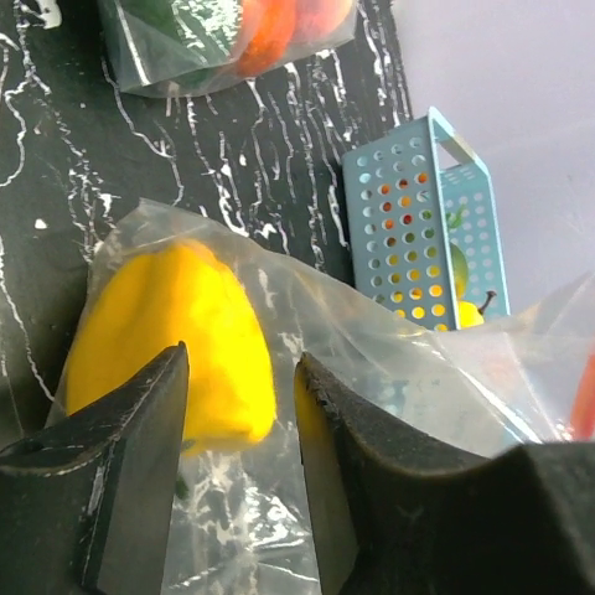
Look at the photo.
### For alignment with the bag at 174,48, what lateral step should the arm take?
Left: 0.029 meters

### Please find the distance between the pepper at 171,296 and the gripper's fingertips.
0.037 meters

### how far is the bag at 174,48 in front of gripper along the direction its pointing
0.131 meters

